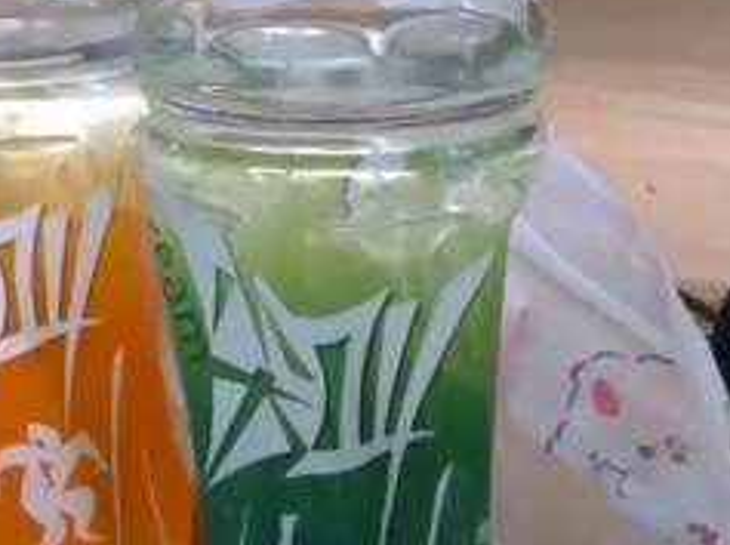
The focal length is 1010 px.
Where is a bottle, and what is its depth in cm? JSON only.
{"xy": [340, 23], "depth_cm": 14.0}
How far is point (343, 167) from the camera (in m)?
0.144
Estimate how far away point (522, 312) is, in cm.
30.5
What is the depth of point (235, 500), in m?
0.181
